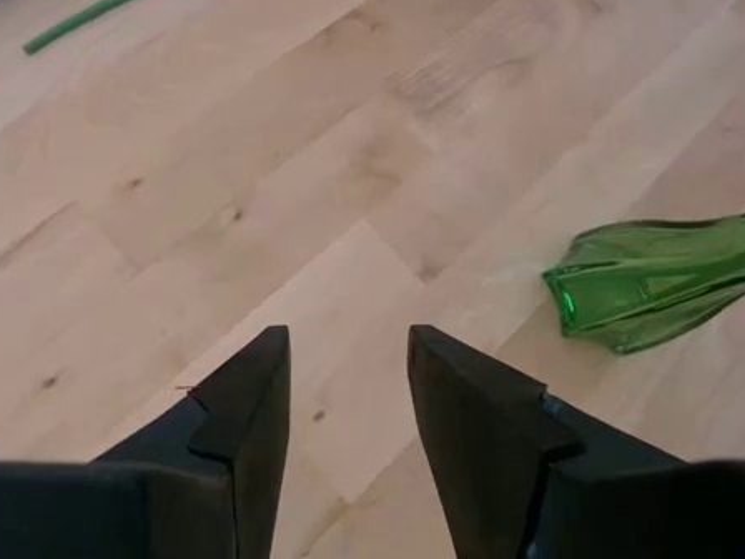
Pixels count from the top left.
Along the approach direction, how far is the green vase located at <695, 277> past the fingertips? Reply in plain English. Still 10.8 centimetres.
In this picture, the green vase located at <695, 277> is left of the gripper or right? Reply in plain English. I'm going with right.
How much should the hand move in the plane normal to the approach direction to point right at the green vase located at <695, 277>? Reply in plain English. The gripper should go 15.2 centimetres to the right and 2.4 centimetres down.
